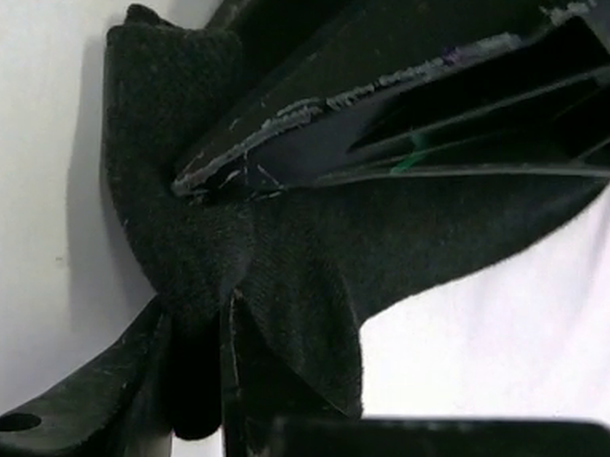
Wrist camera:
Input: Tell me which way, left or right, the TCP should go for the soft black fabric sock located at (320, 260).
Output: right
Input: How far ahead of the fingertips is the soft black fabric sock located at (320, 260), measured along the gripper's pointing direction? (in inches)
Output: 0.9 inches
